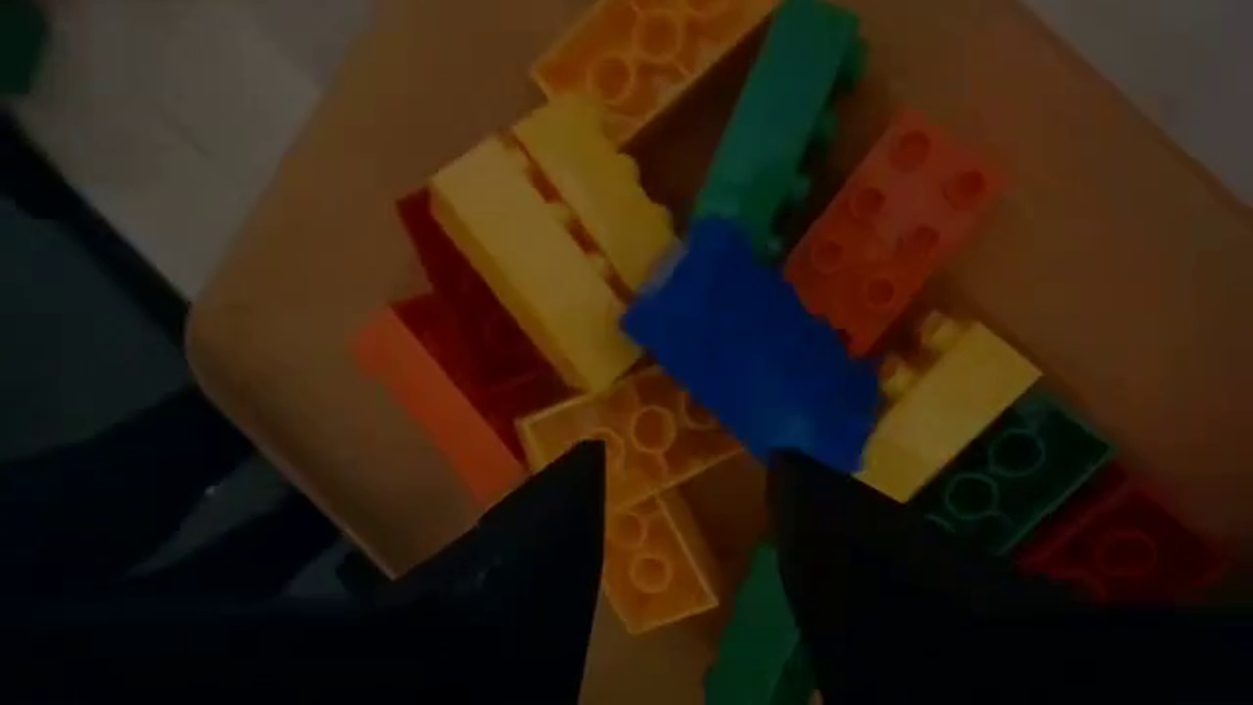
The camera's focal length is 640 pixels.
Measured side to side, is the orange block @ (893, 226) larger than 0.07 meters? nope
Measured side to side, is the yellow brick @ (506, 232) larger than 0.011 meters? yep
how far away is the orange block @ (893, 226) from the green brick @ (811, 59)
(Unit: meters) 0.045
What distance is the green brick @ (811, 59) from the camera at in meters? 0.150
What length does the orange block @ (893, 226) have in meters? 0.051
